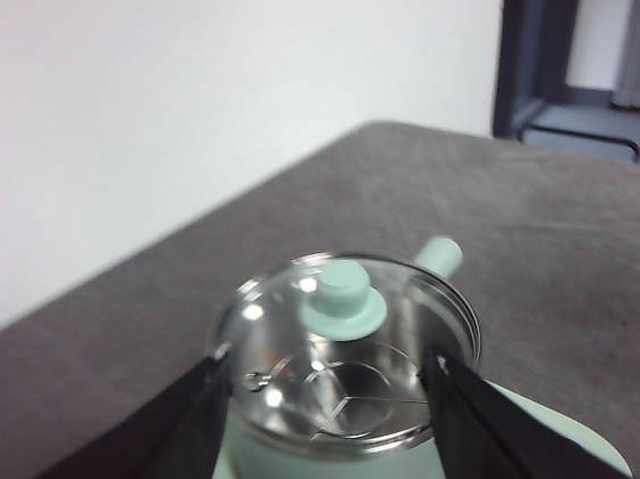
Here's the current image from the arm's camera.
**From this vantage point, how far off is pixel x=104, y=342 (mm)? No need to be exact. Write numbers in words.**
five hundred twenty-nine millimetres

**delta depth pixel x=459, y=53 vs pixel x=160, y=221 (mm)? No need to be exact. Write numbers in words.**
five hundred thirty-seven millimetres

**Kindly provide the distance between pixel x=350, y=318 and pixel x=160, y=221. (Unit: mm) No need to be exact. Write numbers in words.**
four hundred sixty-three millimetres

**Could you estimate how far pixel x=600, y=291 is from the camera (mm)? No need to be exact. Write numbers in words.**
five hundred thirty-six millimetres

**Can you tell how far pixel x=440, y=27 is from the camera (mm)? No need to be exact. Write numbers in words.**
one thousand one hundred eighteen millimetres

